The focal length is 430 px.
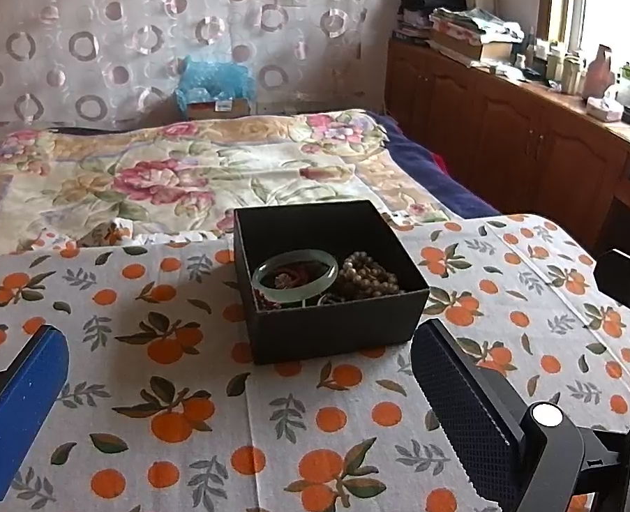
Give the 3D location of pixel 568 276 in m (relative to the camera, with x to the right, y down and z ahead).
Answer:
(0.288, 0.031, 0.424)

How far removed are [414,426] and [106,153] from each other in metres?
1.258

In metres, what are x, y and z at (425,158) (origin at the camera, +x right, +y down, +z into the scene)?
(0.367, -0.307, 1.351)

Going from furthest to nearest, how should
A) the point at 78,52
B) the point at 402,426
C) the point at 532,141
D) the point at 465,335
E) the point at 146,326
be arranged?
the point at 78,52 > the point at 532,141 > the point at 465,335 > the point at 146,326 > the point at 402,426

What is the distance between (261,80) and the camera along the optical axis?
2.051m

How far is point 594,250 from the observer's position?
4.159ft

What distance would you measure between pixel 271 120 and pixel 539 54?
127.6 centimetres

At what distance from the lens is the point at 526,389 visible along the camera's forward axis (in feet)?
0.998

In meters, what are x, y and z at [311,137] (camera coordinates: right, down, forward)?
(-0.007, -0.398, 1.420)

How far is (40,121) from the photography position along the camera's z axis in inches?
68.39

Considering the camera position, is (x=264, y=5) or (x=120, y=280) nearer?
(x=120, y=280)

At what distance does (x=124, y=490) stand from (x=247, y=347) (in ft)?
0.466

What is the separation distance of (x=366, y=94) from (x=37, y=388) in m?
2.408

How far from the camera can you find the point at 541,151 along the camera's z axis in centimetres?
140.9

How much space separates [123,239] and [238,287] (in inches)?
17.60

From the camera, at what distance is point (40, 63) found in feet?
5.168

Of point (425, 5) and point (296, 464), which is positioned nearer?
point (296, 464)

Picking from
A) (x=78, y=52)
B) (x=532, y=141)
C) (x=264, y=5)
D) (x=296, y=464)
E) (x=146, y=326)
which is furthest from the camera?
(x=264, y=5)

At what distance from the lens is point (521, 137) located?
1489mm

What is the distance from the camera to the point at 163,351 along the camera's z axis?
30.4 centimetres

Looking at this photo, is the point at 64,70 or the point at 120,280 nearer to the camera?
the point at 120,280

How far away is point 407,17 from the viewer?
203.0 centimetres

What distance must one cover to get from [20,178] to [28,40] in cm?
106.0
